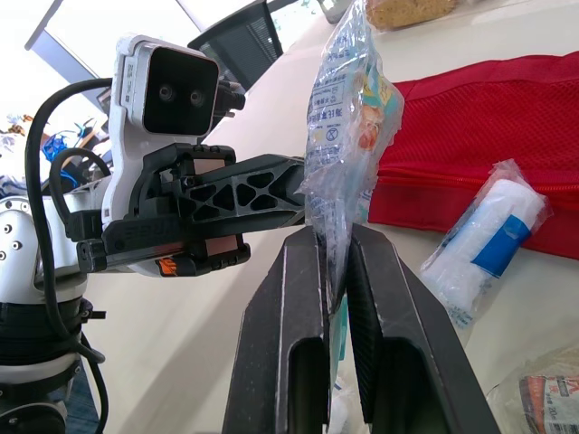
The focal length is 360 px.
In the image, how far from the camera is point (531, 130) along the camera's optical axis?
238 mm

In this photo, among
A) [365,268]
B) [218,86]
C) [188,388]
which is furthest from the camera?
[188,388]

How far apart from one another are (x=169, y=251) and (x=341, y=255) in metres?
0.10

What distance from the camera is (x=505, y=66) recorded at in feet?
0.92

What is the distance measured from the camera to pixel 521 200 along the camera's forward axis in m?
0.20

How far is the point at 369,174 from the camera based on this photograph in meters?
0.09

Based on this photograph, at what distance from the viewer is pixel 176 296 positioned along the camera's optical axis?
0.39 m

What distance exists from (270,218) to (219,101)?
0.10m

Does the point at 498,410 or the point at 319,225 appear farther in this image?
the point at 498,410

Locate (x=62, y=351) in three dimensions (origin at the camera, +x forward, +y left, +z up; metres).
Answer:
(0.236, 0.155, -0.092)

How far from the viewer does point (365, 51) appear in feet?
0.30

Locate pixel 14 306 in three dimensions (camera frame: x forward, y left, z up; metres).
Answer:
(0.210, 0.168, -0.055)

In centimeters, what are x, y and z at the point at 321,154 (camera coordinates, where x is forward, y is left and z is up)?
(9.2, -0.8, 1.6)

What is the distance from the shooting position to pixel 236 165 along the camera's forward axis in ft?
0.48

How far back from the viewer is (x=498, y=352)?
0.18 m

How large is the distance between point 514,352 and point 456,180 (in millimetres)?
115

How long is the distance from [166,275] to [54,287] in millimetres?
83

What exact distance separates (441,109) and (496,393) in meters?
0.22

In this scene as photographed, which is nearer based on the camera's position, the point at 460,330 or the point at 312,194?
the point at 312,194

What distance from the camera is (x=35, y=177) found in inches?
7.02

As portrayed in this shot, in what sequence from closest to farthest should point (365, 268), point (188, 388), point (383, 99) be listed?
1. point (365, 268)
2. point (383, 99)
3. point (188, 388)

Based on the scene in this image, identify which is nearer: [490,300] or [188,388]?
[490,300]

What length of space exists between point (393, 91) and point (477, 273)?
142 millimetres
